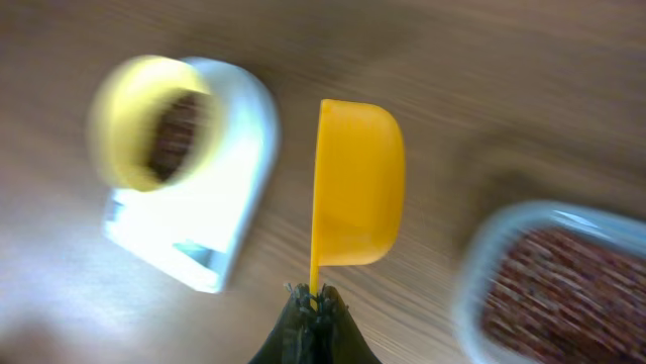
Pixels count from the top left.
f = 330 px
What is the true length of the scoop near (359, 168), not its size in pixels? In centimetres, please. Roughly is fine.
5 cm, roughly.

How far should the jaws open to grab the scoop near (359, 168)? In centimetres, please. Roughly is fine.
Roughly 3 cm.

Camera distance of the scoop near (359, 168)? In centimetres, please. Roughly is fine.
10 cm from the camera.

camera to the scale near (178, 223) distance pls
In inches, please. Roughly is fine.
The scale near (178, 223) sits about 13 in away.

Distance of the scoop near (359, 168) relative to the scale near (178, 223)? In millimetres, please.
Roughly 287 mm.

